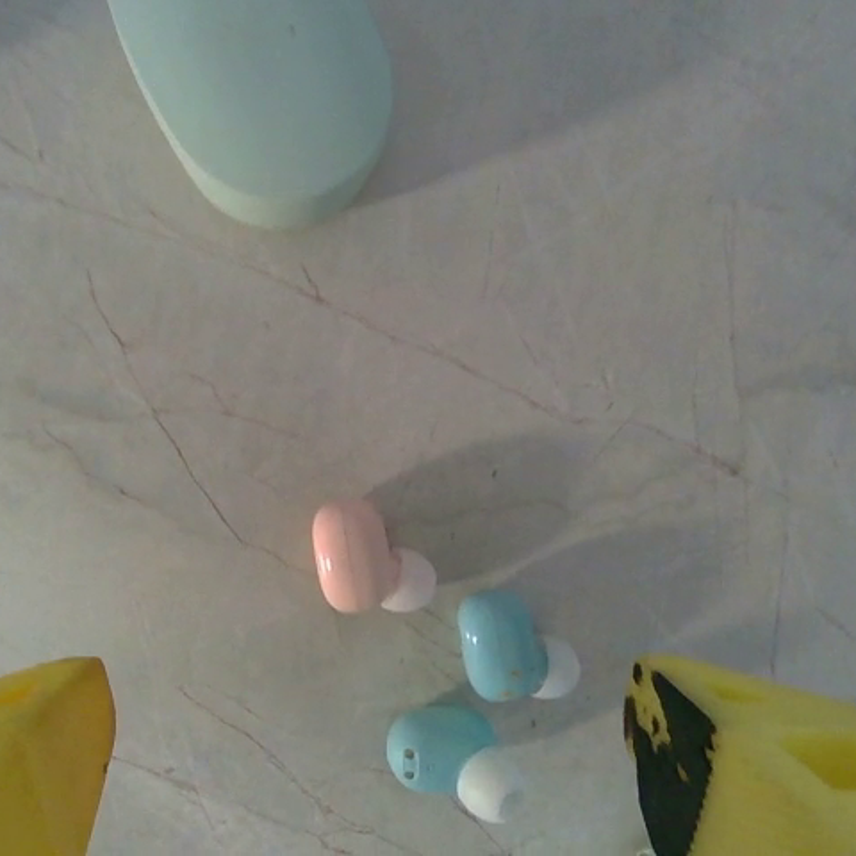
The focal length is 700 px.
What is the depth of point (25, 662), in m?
0.135
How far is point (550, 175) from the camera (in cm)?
14.7
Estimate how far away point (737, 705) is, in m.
0.074
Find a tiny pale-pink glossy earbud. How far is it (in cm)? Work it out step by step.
Position in the image: (362, 575)
Edge pixels: (372, 506), (376, 606)
Span in pixels = √((376 − 372)² + (606 − 506)²) = 100 px
Real span ≈ 1.9 cm
Distance = focal length × real span / span in pixels = 700 × 1.9 / 100 = 13.3 cm
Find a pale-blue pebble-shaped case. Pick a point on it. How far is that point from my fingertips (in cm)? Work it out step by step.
Where the fingertips would meet: pixel (368, 694), depth ≈ 9.3 cm
Pale-blue pebble-shaped case: pixel (268, 93), depth ≈ 11.5 cm
Ahead = object depth − fingertip depth = 11.5 − 9.3 = 2.2 cm
Right of the fingertips ≈ -1.6 cm
Down from the fingertips ≈ -9.1 cm
Distance = √(ahead² + right² + down²) = √(2.2² + (-1.6)² + (-9.1)²) = 9.5 cm
